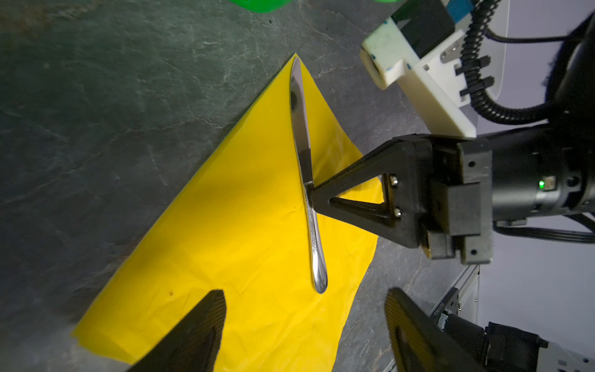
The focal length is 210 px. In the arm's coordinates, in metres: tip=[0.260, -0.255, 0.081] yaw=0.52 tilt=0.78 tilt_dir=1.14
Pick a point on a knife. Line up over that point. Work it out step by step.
Knife: pixel (296, 86)
Going straight down, the gripper lands at: (239, 259)
Offset right in the image ≈ 0.046 m
Offset up in the image ≈ 0.120 m
Image right, in the arm's axes = (cos(yaw), sin(yaw)) = (cos(0.52), sin(0.52)) = (0.868, 0.497)
Image up, in the arm's axes = (-sin(yaw), cos(yaw)) = (-0.497, 0.868)
Move = offset right × image right + offset up × image up = 0.046 × (0.868, 0.497) + 0.120 × (-0.497, 0.868) = (-0.020, 0.127) m
Goal = tip + move = (0.260, -0.255) + (-0.020, 0.127) = (0.240, -0.128) m
Length of the move = √((-0.020)² + 0.127²) = 0.129 m
Already lined up (within 0.02 m)? 0.129 ≥ 0.02, so no
